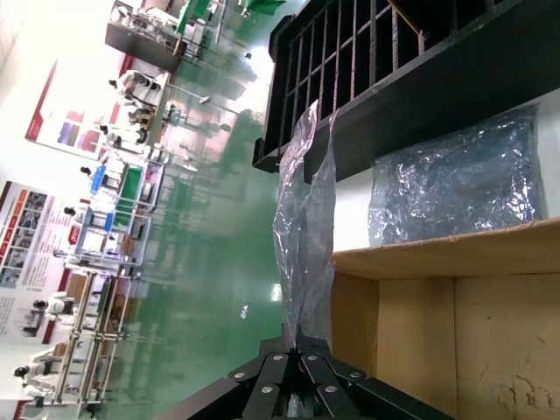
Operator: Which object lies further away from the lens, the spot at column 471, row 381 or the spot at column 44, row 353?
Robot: the spot at column 44, row 353
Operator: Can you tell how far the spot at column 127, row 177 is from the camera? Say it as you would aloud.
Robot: six hundred thirty-six centimetres
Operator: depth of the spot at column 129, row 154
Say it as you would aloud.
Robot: six hundred sixty-three centimetres
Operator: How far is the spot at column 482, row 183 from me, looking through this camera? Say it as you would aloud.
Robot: forty-one centimetres
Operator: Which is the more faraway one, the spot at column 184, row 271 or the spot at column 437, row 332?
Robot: the spot at column 184, row 271
